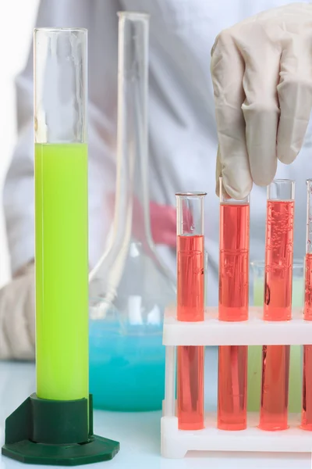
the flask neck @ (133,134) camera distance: 30.9 inches
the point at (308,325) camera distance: 27.2 inches
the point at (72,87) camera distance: 26.5 inches
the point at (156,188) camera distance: 39.2 inches
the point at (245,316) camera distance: 27.6 inches
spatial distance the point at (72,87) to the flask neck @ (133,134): 4.6 inches
